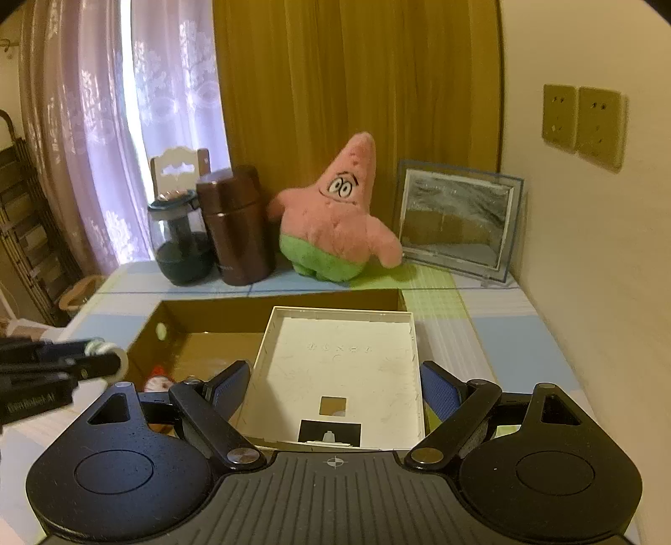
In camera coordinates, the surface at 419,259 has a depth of 54 centimetres.
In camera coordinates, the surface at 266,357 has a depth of 15 centimetres.
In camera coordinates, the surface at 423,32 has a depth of 37 centimetres.
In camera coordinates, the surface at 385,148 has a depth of 50 centimetres.
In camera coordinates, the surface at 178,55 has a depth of 99 centimetres.
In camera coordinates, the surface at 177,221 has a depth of 51 centimetres.
